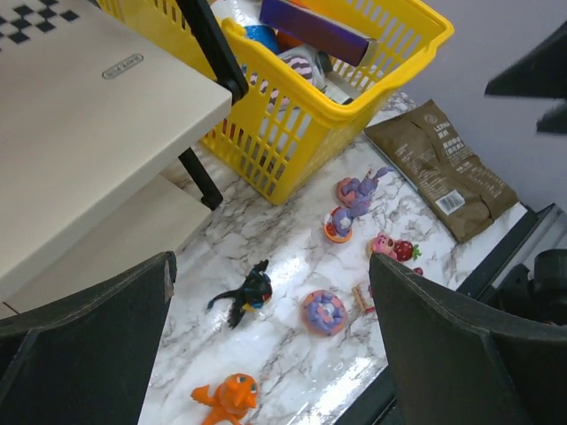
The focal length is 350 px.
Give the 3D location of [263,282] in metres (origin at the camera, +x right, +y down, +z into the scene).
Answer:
(-0.027, 0.078, 0.417)

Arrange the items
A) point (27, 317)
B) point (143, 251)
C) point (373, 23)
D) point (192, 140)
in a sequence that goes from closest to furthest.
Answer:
point (27, 317) < point (192, 140) < point (143, 251) < point (373, 23)

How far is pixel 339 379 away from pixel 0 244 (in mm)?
389

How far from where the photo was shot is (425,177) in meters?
0.645

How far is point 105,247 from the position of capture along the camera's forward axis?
0.417m

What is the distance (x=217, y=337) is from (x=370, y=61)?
0.465m

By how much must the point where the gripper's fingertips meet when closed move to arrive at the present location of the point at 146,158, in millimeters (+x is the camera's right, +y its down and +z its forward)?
(-95, -62, 103)

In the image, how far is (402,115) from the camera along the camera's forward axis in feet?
2.292

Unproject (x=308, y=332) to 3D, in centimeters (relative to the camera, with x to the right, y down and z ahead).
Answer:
(3.0, 15.4, 46.1)

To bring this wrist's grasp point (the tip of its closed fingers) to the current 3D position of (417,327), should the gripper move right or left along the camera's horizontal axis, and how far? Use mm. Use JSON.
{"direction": "right", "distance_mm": 43}

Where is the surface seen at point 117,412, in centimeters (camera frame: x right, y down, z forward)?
(-4.9, 5.7, 10.0)

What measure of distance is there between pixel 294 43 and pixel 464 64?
16.03 inches

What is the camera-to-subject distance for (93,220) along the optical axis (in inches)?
9.04

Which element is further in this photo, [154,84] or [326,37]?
[326,37]

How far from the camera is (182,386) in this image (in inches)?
15.34

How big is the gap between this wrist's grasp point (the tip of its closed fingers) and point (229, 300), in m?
0.324

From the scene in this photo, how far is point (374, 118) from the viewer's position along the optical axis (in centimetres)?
72.9

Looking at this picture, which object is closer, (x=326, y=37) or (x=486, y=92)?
(x=486, y=92)

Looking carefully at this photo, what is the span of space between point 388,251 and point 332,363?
0.183m

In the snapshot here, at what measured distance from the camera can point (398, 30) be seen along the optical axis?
0.534 m

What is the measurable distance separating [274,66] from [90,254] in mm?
300

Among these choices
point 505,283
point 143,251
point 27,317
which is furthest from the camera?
point 505,283

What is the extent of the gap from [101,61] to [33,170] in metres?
0.122

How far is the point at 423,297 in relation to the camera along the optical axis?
0.092 meters

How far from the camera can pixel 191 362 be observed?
404 millimetres

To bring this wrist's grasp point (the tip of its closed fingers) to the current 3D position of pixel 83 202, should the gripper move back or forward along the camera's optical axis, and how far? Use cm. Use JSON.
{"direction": "forward", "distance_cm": 7.3}

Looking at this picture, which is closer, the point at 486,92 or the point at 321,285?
the point at 486,92
